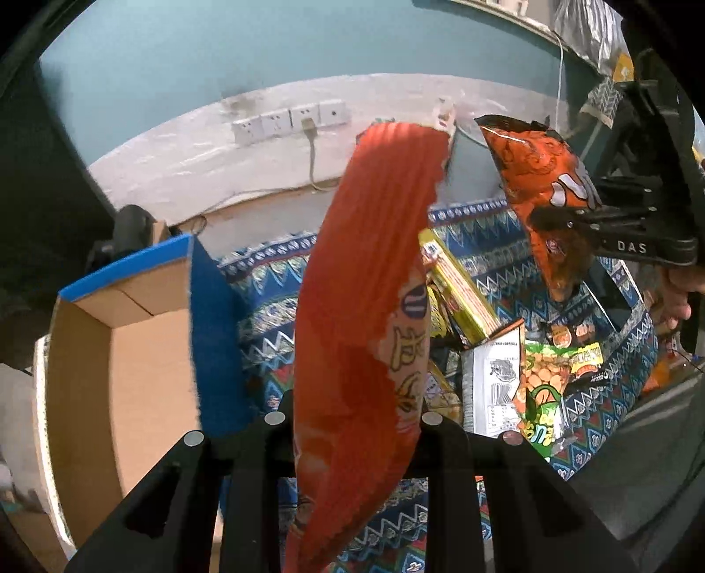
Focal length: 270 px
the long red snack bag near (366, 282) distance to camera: 5.8cm
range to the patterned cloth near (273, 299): 28.1cm
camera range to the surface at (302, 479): 6.6cm
